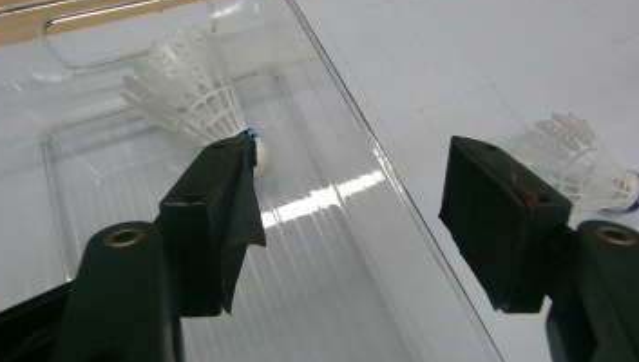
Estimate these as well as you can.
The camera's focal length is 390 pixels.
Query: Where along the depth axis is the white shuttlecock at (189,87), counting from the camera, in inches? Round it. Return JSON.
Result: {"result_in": 8}
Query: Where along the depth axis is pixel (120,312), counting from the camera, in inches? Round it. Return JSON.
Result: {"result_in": 2}
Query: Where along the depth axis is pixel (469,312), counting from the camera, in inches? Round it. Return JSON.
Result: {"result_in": 8}
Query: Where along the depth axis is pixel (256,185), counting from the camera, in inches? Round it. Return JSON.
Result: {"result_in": 9}
